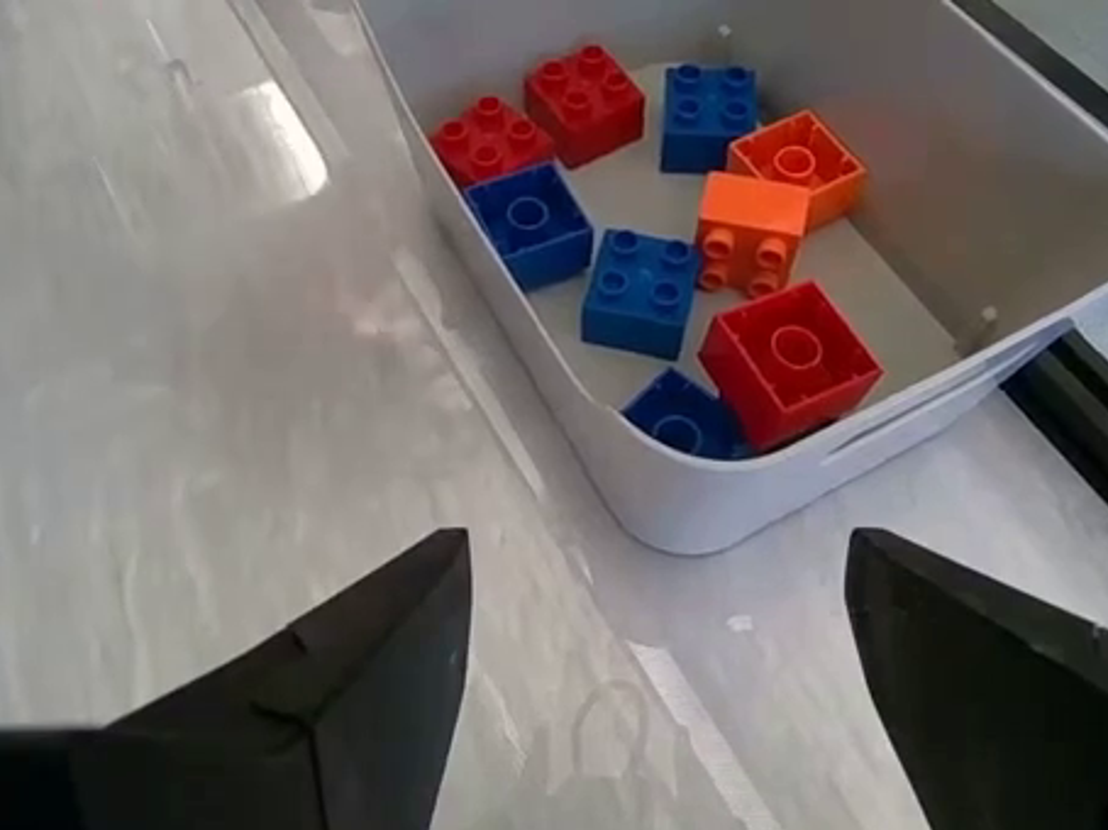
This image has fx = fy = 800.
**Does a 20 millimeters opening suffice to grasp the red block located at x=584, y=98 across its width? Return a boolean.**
False

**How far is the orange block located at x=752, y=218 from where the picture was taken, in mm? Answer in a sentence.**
Measured from the camera, the orange block located at x=752, y=218 is 237 millimeters away.

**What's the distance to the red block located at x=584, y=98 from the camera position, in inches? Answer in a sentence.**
The z-distance from the camera to the red block located at x=584, y=98 is 10.8 inches.

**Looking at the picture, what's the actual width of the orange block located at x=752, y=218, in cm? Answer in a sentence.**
The span of the orange block located at x=752, y=218 from edge to edge is 3.1 centimeters.

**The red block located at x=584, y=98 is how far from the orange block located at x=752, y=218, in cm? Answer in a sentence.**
The red block located at x=584, y=98 lies at a distance from the orange block located at x=752, y=218 of about 8.1 centimeters.

